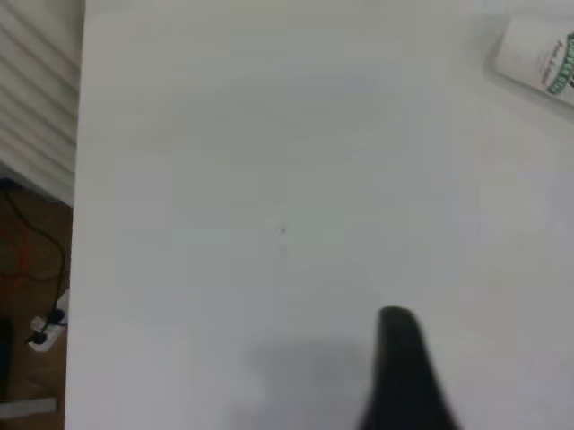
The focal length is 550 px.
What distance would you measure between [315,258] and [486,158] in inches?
7.46

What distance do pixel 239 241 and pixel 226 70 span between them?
0.191m

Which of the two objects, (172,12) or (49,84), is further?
(49,84)

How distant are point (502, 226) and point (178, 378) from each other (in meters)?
0.332

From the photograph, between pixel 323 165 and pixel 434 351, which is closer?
pixel 434 351

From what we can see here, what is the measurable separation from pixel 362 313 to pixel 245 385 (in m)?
0.127

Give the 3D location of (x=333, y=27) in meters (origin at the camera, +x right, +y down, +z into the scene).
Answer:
(0.043, -0.208, 0.588)

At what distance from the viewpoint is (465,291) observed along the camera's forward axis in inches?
19.63

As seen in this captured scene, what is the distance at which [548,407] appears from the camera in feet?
1.528

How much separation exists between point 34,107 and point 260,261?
411 mm

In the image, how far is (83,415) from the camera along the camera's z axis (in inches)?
20.49

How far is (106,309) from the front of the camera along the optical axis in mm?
543

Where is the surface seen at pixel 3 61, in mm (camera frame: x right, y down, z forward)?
(-337, -187, 645)

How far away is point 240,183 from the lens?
0.557m

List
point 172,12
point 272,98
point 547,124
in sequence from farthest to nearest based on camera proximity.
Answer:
point 172,12
point 272,98
point 547,124

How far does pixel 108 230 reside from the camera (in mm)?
564

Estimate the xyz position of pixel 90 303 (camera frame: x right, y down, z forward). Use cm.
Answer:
(-20.1, 8.1, 54.7)

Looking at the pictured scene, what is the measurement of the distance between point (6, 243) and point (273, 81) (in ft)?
4.720

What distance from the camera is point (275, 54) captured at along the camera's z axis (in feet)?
1.934

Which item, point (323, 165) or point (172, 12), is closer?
point (323, 165)

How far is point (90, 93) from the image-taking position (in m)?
0.610

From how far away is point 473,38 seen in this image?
56.2cm

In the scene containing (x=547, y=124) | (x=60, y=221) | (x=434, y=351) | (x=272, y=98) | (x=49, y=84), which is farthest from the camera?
(x=60, y=221)
